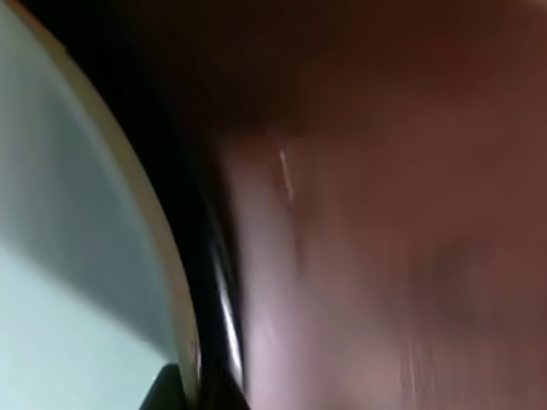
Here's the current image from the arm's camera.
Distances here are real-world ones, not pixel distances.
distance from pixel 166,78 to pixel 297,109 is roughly 37 millimeters
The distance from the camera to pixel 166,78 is 143 millimeters.
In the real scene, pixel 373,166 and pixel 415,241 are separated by 26 millimeters, point to point.
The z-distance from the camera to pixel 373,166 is 154 millimeters.
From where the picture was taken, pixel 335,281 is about 163 millimeters away.
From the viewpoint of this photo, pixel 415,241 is 161 millimeters away.
